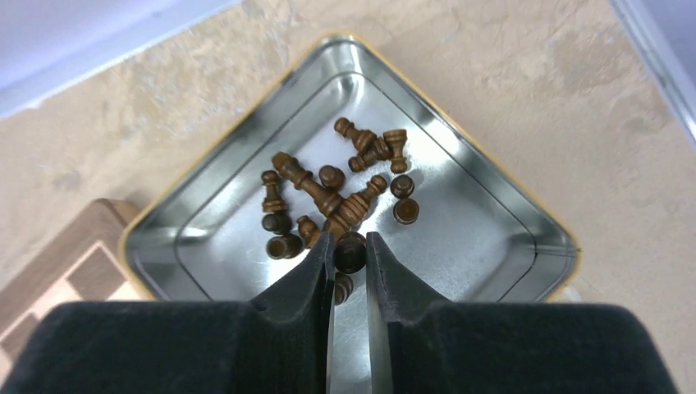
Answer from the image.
viewer distance to the dark chessmen @ column 328, row 193 = 0.223 meters
greater camera distance (the spot at pixel column 212, row 309, the spot at pixel column 469, row 194) = The spot at pixel column 469, row 194
the spot at pixel column 98, row 22/the spot at pixel column 651, row 103 closer to camera = The spot at pixel column 651, row 103
larger camera distance the spot at pixel column 98, row 63 or the spot at pixel column 491, row 199 = The spot at pixel column 98, row 63
the silver tin @ column 484, row 238 / the dark chessmen @ column 328, row 193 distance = 0.103 meters
